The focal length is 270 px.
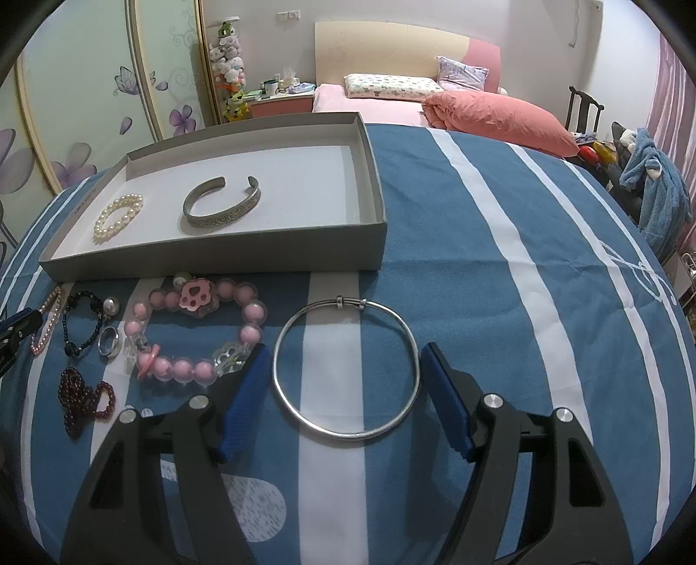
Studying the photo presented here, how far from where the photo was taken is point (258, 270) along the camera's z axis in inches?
5.82

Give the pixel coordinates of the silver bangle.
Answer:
[347, 367]

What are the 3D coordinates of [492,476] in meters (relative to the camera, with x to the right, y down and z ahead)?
(0.034, 0.045, 0.043)

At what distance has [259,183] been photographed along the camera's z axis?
214mm

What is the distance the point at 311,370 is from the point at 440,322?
0.230 feet

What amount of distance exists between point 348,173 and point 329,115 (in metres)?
0.10

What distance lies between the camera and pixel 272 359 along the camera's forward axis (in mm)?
121

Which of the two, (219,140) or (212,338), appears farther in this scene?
(219,140)

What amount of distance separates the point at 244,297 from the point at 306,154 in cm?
17.9

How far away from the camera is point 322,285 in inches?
5.83

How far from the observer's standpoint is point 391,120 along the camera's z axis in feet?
3.66

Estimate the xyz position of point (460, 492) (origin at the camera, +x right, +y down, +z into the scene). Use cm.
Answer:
(4.9, 9.0, 8.1)

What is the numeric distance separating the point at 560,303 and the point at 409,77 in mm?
2050

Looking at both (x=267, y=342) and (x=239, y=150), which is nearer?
(x=267, y=342)

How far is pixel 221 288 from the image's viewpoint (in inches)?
5.42

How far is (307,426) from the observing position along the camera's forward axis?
10.2 centimetres

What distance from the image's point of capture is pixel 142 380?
10.8 cm
